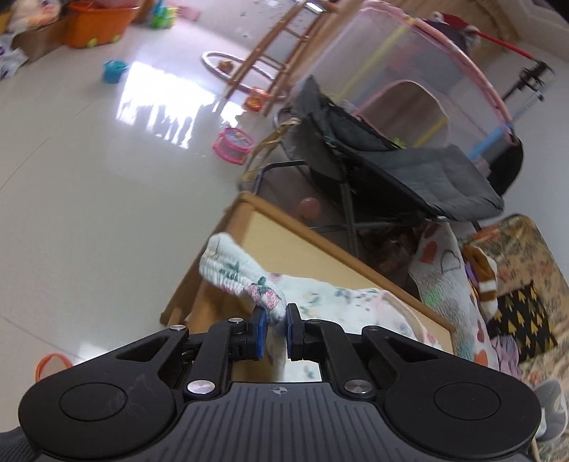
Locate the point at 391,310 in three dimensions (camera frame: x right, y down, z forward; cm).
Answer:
(15.7, 9.0, 34.9)

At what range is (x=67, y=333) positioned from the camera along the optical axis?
0.441 m

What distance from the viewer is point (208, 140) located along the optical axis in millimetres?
1157

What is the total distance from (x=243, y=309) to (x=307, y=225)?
0.980m

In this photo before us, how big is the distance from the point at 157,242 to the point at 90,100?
0.831 metres

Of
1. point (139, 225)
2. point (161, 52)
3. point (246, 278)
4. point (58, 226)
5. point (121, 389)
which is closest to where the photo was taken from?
point (121, 389)

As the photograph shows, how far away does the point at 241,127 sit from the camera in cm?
139.7

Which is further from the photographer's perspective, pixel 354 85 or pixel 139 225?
pixel 354 85

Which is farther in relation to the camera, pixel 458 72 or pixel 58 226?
pixel 458 72

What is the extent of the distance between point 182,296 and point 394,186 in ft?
2.005

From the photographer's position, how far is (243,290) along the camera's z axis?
0.554 feet

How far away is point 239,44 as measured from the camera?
2641mm

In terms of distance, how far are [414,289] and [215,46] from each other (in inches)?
111.34

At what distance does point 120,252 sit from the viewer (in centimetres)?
63.9

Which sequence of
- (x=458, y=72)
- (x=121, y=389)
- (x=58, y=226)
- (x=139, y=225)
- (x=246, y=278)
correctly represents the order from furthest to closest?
1. (x=458, y=72)
2. (x=139, y=225)
3. (x=58, y=226)
4. (x=246, y=278)
5. (x=121, y=389)

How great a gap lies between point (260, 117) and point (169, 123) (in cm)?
69.1

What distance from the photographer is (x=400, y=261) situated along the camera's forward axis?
4.063 feet

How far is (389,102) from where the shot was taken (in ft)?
4.096

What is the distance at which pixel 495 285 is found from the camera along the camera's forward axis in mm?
925

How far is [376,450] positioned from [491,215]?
39.34 inches

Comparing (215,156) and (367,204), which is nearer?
(367,204)

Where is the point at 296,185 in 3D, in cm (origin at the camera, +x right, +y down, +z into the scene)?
(7.7, -30.6, 131.5)

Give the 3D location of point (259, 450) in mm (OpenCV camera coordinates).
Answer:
(-4, 40, 41)
